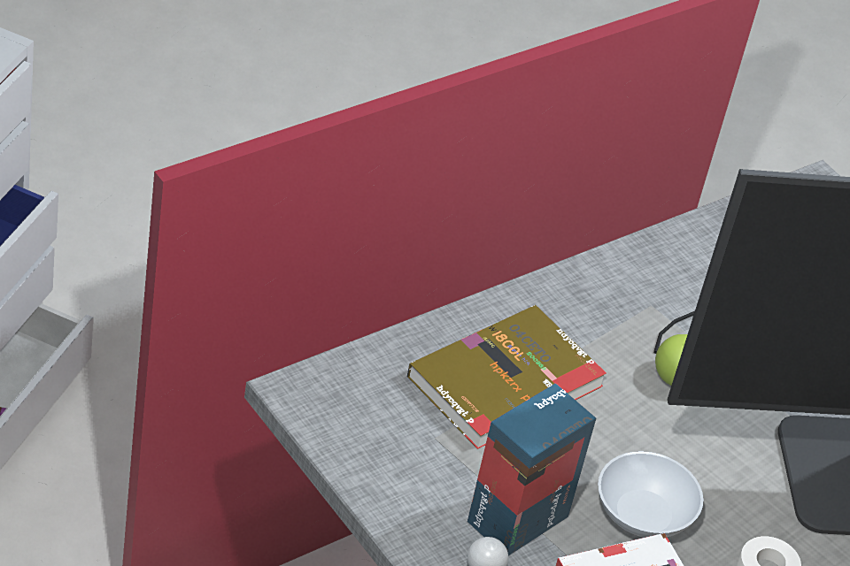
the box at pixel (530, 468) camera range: 2.33m.
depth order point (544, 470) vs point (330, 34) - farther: Point (330, 34).
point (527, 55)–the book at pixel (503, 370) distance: 0.44m.
